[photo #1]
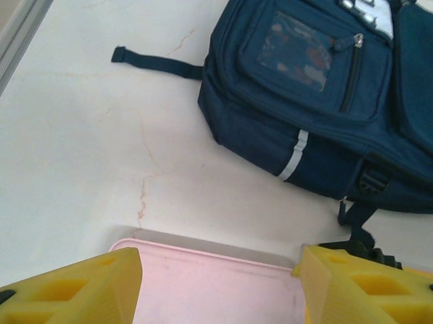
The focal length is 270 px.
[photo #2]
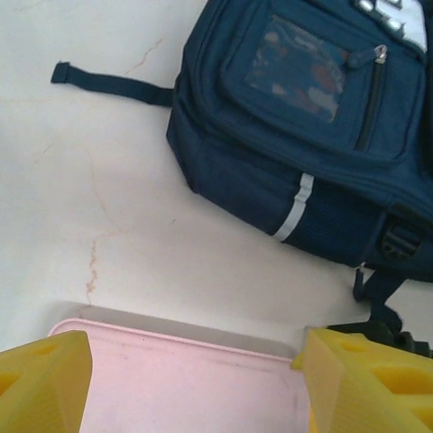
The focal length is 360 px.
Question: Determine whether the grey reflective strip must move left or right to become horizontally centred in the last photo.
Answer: left

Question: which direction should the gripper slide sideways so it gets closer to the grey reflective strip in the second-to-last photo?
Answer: right

